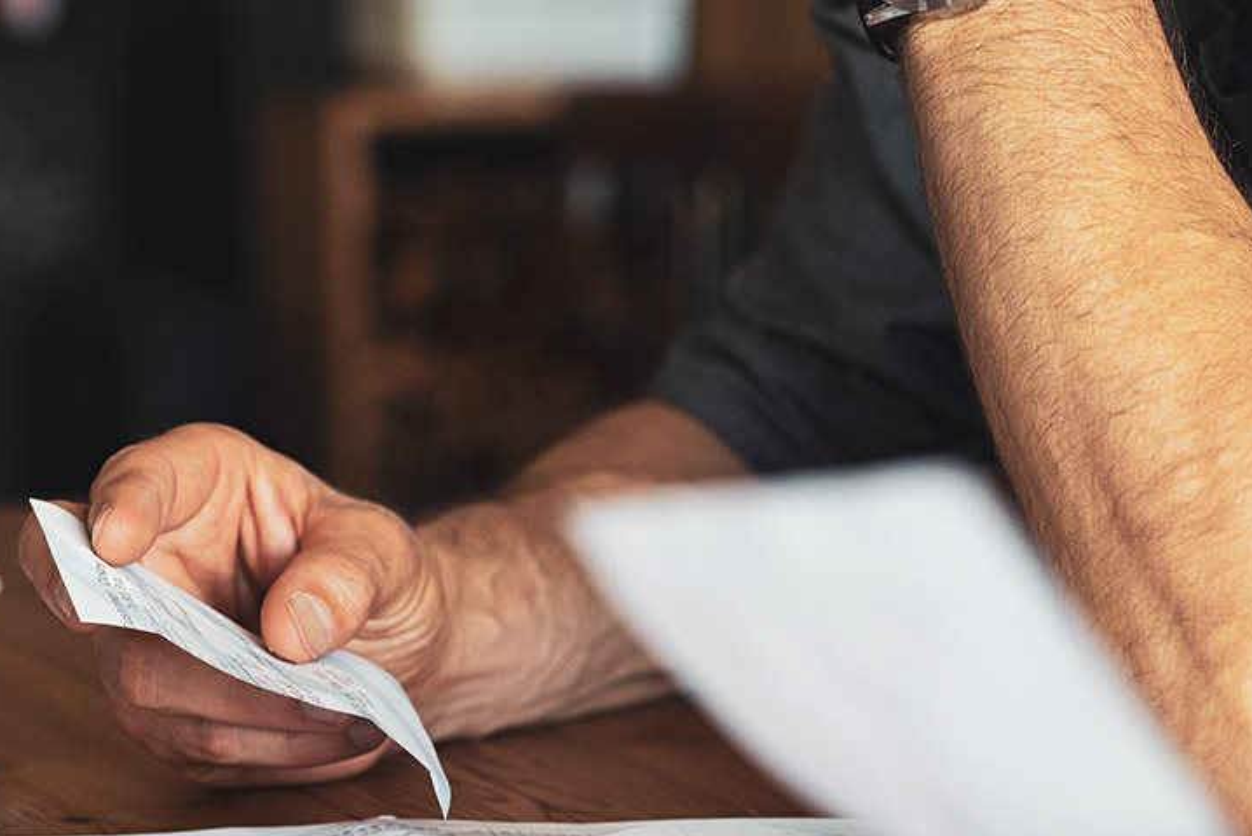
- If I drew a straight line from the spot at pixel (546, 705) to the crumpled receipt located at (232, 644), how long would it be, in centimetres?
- 19.5 cm.
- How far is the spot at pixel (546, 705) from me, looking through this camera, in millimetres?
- 1307 mm.
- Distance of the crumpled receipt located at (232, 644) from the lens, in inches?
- 44.8 in.
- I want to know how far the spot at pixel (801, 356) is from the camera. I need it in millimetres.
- 1464 mm.
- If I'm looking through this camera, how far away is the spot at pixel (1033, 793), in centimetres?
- 70.3 cm.
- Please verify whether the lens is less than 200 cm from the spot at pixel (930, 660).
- Yes.
